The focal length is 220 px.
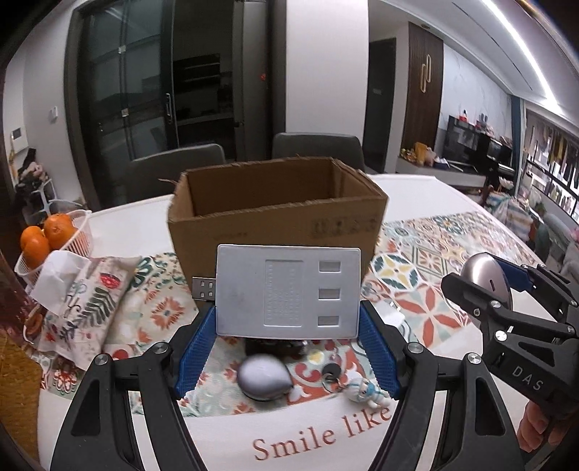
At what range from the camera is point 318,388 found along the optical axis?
0.655ft

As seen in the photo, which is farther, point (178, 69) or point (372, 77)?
point (372, 77)

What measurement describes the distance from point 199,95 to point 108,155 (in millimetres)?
2031

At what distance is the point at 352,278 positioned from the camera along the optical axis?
11.1 centimetres

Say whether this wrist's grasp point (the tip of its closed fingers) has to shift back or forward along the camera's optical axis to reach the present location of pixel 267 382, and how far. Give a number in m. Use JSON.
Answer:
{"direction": "forward", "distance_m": 0.054}

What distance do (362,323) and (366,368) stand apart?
16.1cm

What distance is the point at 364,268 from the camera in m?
0.276

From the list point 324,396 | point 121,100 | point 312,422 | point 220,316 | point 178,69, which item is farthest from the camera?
point 178,69

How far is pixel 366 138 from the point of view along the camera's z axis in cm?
309.9

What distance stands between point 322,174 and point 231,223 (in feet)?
0.662

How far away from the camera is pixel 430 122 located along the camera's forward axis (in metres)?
2.170

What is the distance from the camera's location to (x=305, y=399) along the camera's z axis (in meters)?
0.191

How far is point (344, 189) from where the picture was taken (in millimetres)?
316

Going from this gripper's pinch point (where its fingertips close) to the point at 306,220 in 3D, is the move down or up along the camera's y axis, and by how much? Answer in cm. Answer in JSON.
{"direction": "up", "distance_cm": 5.9}

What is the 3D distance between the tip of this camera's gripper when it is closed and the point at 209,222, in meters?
0.102

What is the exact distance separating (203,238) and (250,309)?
10.8 cm

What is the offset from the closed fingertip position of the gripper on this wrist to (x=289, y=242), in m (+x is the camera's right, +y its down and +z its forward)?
(0.003, -0.039, 0.087)

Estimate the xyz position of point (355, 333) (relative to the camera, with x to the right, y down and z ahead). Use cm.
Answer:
(3.6, 4.6, 10.6)

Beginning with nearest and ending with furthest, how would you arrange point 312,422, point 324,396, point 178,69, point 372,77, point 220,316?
point 220,316, point 312,422, point 324,396, point 178,69, point 372,77

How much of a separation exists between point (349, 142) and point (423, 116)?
2.361m

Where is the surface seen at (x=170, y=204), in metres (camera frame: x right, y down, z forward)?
(-0.118, -0.043, 0.201)

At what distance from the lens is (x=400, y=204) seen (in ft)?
1.777

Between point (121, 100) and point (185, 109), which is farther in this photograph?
point (185, 109)

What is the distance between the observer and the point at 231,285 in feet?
0.363

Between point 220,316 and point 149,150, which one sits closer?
point 220,316

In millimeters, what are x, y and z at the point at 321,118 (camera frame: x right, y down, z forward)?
(233, -854, 1298)

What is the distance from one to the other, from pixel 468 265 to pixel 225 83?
3463 mm
